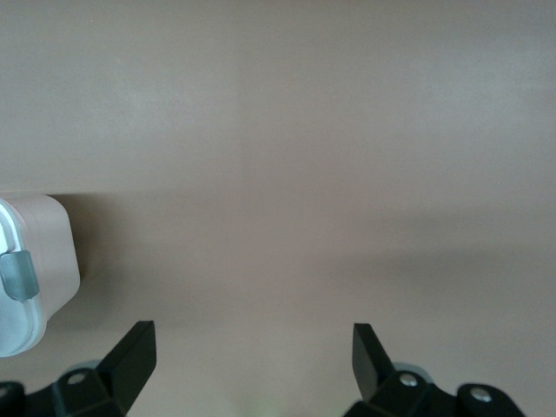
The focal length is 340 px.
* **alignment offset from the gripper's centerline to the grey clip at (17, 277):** left: 328 millimeters; down: 59 millimeters
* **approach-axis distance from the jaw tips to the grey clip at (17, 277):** 268 millimeters
